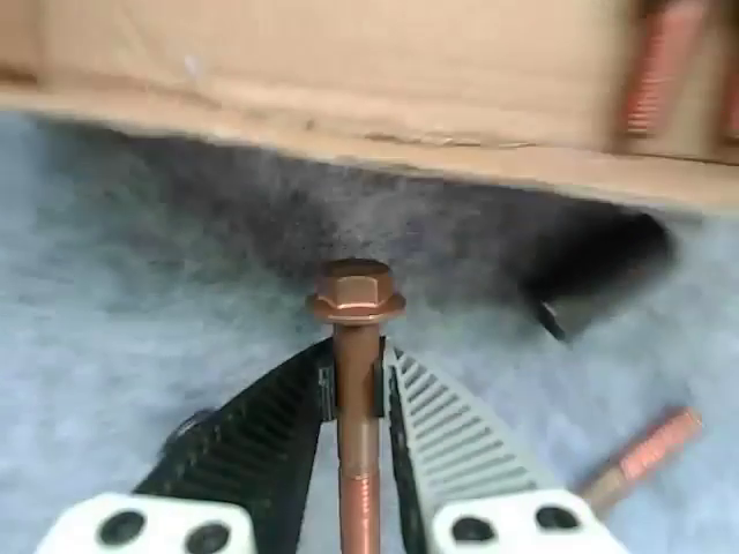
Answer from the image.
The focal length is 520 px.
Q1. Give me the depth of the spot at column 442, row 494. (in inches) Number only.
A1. 3.0

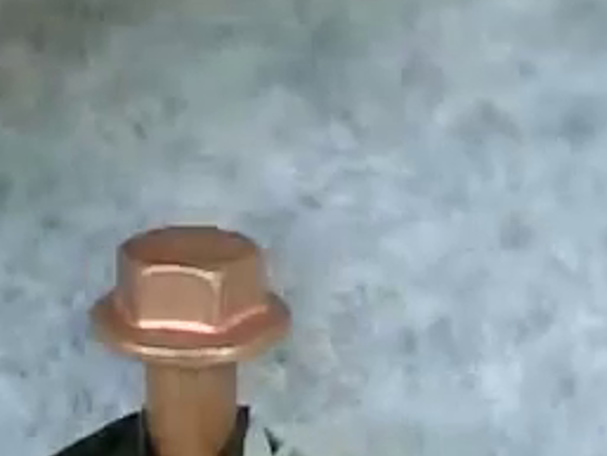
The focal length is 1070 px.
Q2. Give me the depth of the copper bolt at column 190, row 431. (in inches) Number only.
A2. 4.5

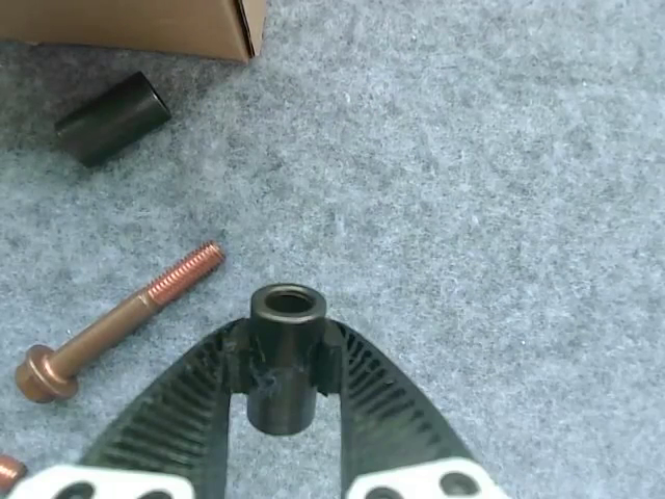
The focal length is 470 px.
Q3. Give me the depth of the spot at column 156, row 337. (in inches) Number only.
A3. 6.2

